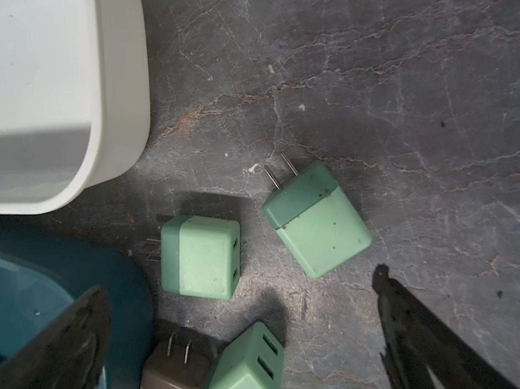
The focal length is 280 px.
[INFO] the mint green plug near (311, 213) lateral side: Right.
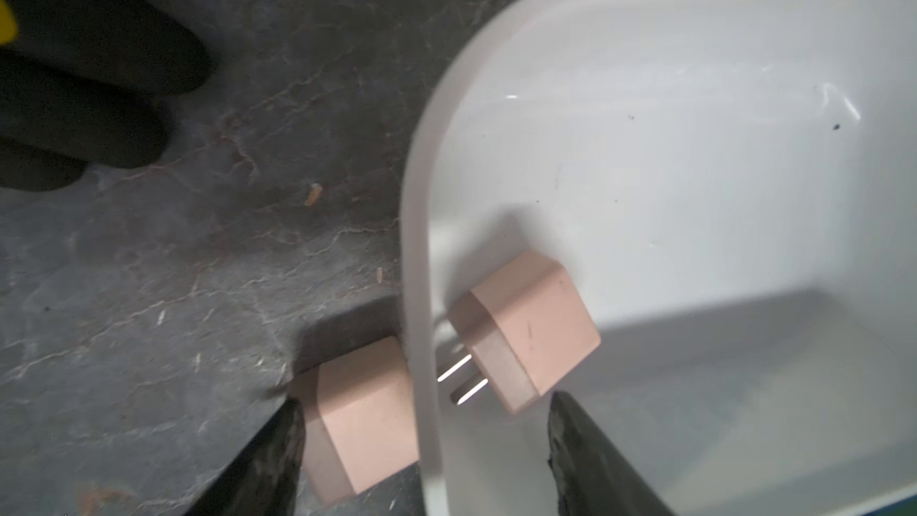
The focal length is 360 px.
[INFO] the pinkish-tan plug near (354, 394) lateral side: Left.
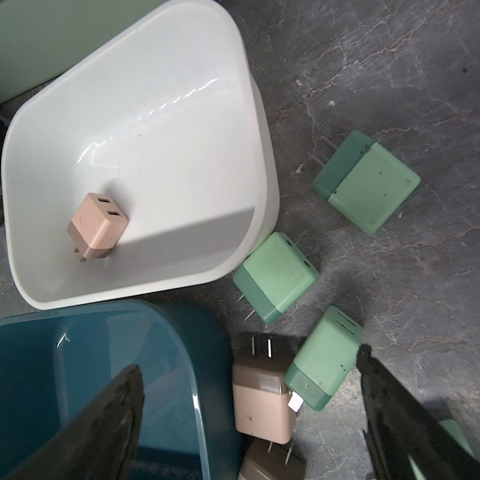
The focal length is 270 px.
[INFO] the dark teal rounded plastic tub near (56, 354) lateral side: Left.
